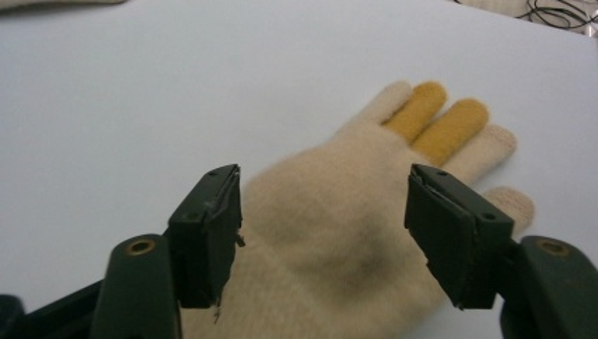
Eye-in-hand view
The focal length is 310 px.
**Question:** Is it the spot at column 82, row 197 or the cream glove at column 339, row 233 that's farther from the camera?
**Answer:** The spot at column 82, row 197.

**Question:** What's the distance to the spot at column 185, row 238 from the camera position? Round it.
**Answer:** About 0.07 m.

**Question:** Looking at this photo, what's the depth of the spot at column 168, row 57? Round it.
**Answer:** About 0.22 m.

**Question:** Can you tell how far the spot at column 265, row 276 is from the camera? Round it.
**Answer:** About 0.11 m.

**Question:** What's the depth of the spot at column 532, row 92 in this frame? Round it.
**Answer:** About 0.20 m.

**Question:** Depth of the spot at column 392, row 127 from the viewer? Round it.
**Answer:** About 0.16 m.

